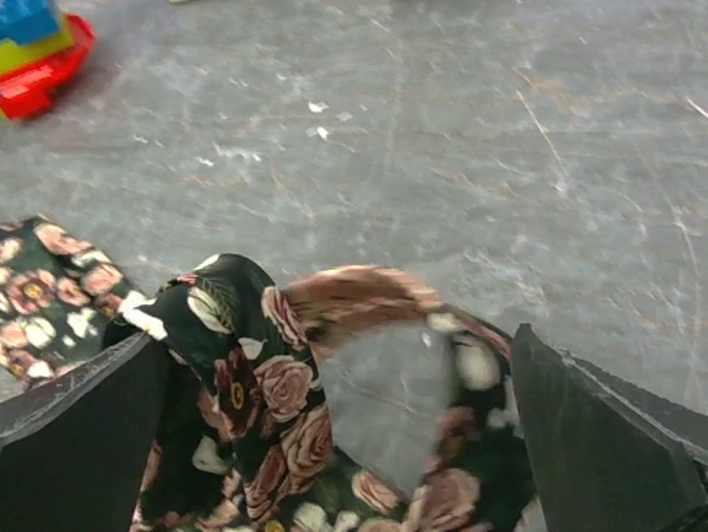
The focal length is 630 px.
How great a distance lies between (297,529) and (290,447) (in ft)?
0.170

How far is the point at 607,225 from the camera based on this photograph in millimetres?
298

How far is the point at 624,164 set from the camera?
12.49 inches

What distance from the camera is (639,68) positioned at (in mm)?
357

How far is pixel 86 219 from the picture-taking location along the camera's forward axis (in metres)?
0.376

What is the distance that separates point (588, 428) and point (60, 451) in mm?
85

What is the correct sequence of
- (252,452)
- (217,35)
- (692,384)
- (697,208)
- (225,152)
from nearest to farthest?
(252,452), (692,384), (697,208), (225,152), (217,35)

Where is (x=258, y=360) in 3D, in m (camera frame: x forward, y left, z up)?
(0.170, 0.026, -0.026)

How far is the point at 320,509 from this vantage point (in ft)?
0.747

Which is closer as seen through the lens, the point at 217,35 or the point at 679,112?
the point at 679,112

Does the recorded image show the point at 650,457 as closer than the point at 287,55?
Yes

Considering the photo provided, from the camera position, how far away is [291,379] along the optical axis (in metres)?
0.182

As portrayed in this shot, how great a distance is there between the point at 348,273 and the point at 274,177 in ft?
0.585

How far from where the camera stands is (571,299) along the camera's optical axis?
0.278 meters

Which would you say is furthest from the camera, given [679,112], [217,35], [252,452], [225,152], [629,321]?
[217,35]

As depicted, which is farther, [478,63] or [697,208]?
[478,63]

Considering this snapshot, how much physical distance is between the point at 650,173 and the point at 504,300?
103mm

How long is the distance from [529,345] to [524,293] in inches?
5.99

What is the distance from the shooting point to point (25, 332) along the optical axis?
310mm

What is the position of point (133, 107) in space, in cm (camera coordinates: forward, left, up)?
(43.7, 15.4, 11.1)

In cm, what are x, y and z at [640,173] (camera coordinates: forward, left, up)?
(31.2, -14.2, 4.6)

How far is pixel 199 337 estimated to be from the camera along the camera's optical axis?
153 millimetres

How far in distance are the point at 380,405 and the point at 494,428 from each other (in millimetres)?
95
